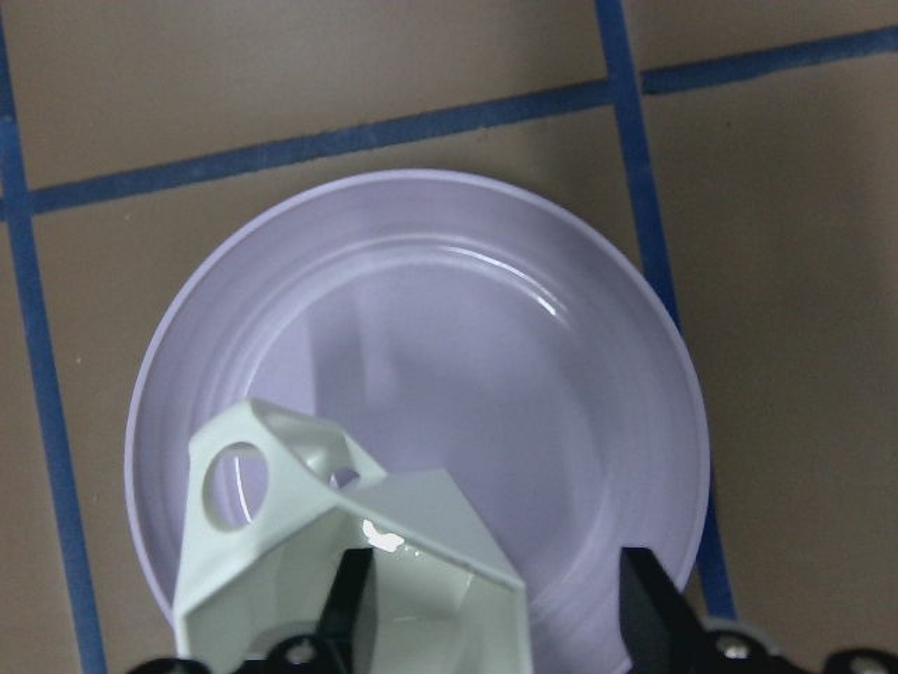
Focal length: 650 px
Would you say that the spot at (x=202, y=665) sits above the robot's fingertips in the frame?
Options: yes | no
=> no
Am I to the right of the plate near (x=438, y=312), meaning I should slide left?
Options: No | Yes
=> Yes
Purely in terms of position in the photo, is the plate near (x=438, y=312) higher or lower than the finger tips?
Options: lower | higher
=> higher
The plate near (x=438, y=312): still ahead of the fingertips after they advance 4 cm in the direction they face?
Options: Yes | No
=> Yes
